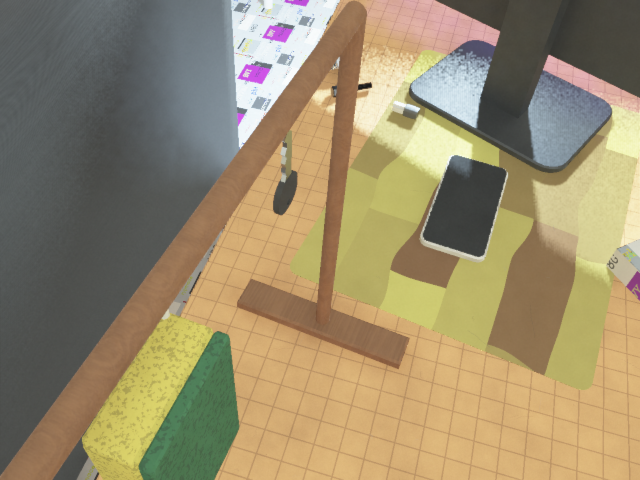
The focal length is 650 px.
Q1. Which lies at the greater depth: the phone @ 465,208 or the key @ 287,178?
A1. The phone.

Q2. Let me know whether the spot at 465,197 is farther from the camera than 40 cm. Write 1 for yes and 0 for no.
A2. 1

Q3. Find the distance between the monitor @ 517,69 and the camera. A rough figure will do.
A3. 76 cm.

Q4. what is distance of the spot at 620,359 to the camera
A rough figure will do.
A4. 60 cm.

